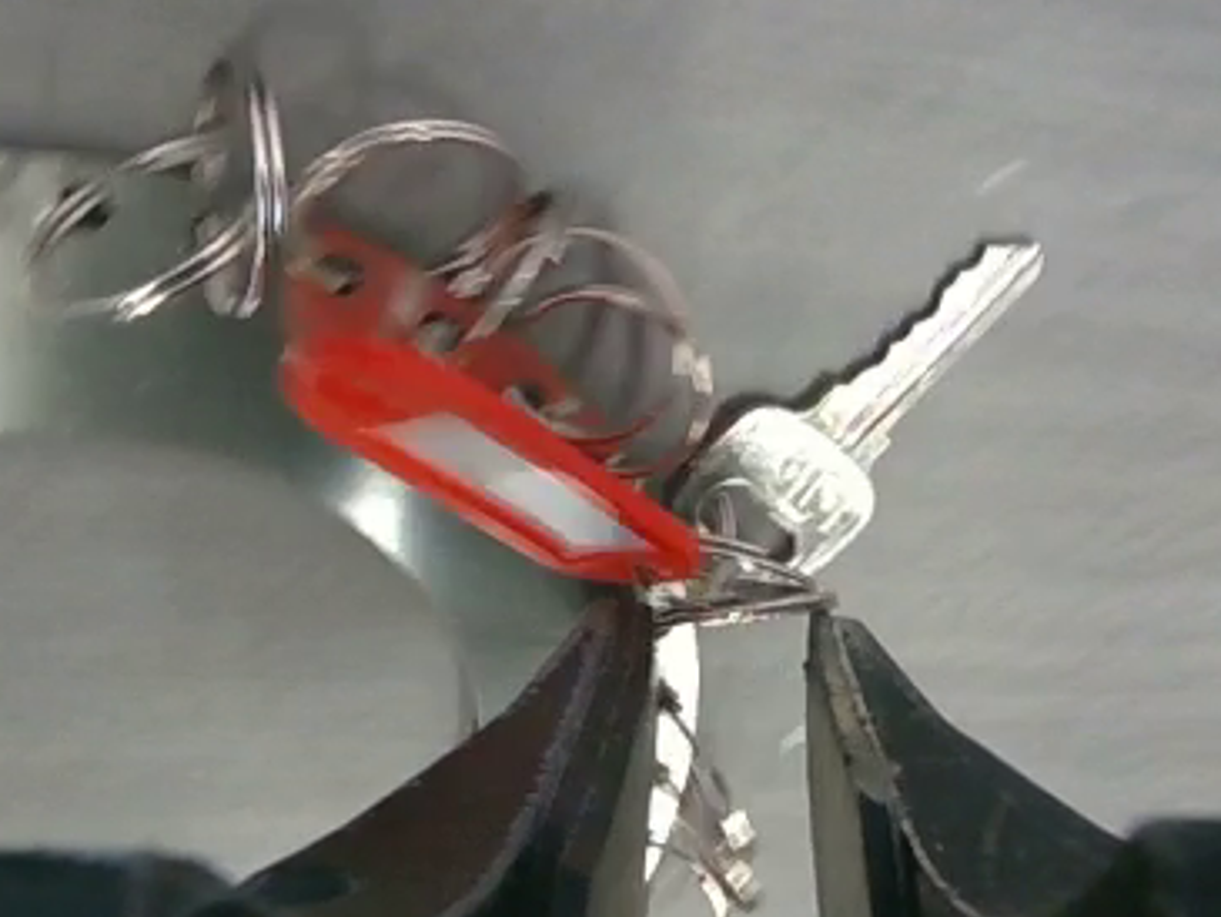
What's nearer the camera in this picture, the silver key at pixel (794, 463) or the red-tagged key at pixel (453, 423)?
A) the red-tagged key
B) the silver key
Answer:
A
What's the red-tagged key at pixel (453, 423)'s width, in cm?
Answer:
1.8 cm
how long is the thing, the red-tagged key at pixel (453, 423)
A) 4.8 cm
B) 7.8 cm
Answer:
A
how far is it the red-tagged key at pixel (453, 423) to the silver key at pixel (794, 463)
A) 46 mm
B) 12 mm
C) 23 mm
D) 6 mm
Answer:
A
